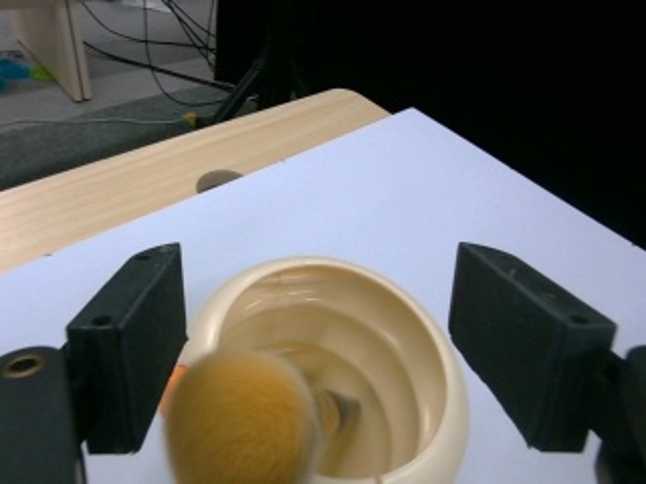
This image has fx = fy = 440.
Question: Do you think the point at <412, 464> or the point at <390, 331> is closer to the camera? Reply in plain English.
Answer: Of the point at <412, 464> and the point at <390, 331>, the shallower in depth is the point at <412, 464>.

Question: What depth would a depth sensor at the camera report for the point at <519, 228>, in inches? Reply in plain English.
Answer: Looking through the camera, the point at <519, 228> is about 15.5 inches away.

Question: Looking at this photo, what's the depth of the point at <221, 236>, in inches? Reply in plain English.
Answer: The point at <221, 236> lies at roughly 12.0 inches from the camera.

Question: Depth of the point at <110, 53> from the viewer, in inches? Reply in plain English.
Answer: Along the camera's viewing axis, the point at <110, 53> is 70.4 inches out.

